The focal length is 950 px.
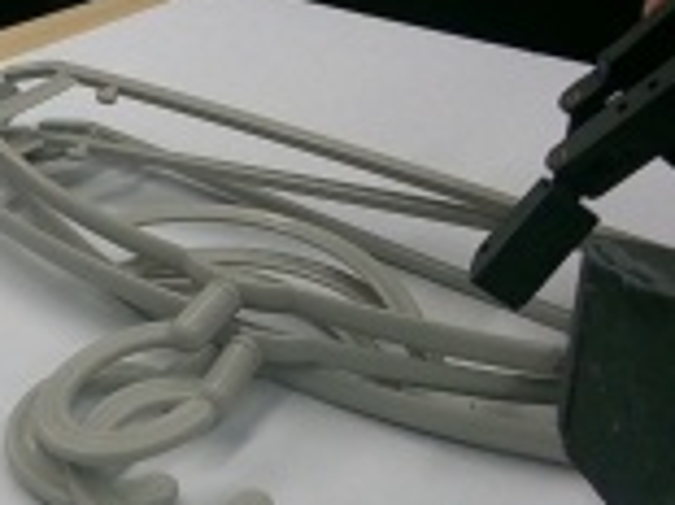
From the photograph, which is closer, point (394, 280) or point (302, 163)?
point (394, 280)

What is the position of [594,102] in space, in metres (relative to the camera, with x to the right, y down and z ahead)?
(0.078, -0.047, 0.318)

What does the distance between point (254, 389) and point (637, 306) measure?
23.5 centimetres

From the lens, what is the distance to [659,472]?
9.6 cm

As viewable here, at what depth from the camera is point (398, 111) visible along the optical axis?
0.526 m

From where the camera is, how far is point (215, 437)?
30.0 centimetres

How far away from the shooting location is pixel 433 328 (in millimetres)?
320

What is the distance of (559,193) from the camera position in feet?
1.020

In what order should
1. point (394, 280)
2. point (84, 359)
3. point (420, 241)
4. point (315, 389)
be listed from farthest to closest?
point (420, 241) → point (394, 280) → point (315, 389) → point (84, 359)

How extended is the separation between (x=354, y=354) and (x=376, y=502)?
2.03 inches

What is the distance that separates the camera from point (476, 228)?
40.8 cm

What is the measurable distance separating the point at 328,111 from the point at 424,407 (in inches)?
9.68

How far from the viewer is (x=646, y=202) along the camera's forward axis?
18.06 inches

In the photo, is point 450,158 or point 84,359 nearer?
point 84,359

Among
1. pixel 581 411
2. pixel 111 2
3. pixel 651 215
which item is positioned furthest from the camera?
pixel 111 2

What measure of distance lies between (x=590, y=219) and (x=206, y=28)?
14.79 inches

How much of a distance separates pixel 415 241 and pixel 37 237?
159 mm

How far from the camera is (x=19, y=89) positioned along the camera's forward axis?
1.546 feet

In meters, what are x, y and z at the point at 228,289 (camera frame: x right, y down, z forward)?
(-0.038, 0.013, 0.325)

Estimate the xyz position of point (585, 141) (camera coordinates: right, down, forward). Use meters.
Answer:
(0.073, -0.034, 0.310)

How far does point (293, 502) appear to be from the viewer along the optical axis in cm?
28.1

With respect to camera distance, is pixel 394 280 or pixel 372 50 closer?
pixel 394 280

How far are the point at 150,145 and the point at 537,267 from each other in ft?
0.686
